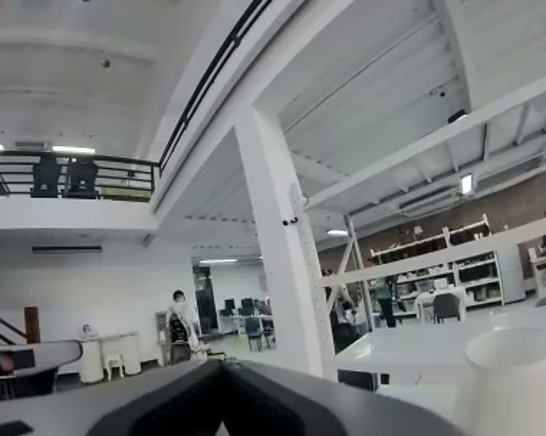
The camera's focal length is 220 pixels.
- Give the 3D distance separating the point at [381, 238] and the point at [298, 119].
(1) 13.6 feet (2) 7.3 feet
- (1) 13.6 feet
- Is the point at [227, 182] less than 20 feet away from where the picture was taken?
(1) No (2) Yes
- (2) Yes
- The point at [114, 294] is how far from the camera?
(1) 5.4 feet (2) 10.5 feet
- (2) 10.5 feet
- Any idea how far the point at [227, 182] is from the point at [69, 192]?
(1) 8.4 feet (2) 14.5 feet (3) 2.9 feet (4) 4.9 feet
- (1) 8.4 feet
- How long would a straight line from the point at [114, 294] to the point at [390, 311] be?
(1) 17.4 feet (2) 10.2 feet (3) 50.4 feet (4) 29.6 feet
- (1) 17.4 feet
